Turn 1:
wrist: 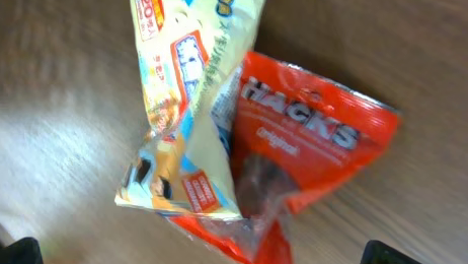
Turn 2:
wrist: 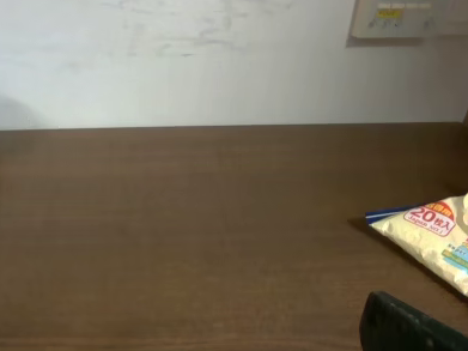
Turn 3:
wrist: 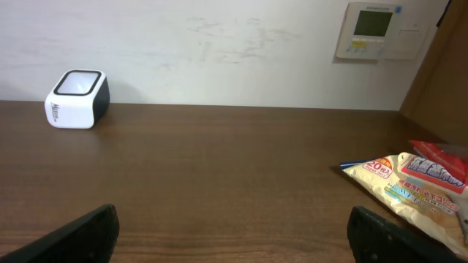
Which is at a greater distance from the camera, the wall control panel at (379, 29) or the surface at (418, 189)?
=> The wall control panel at (379, 29).
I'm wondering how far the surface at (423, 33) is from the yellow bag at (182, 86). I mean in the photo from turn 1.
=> 16.6 centimeters.
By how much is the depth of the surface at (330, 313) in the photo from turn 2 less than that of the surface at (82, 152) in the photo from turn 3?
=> 8.7 centimeters.
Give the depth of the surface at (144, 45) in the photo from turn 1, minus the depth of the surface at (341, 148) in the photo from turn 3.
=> -22.2 centimeters.
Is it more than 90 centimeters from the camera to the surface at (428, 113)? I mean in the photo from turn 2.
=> Nope.
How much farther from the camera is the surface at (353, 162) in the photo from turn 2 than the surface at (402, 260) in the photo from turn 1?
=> 48.9 centimeters.
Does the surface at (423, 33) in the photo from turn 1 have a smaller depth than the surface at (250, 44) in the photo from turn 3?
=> Yep.
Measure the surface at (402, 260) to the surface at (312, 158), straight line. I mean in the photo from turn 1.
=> 14.3 centimeters.
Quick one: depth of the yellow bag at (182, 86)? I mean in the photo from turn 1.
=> 23.8 centimeters.
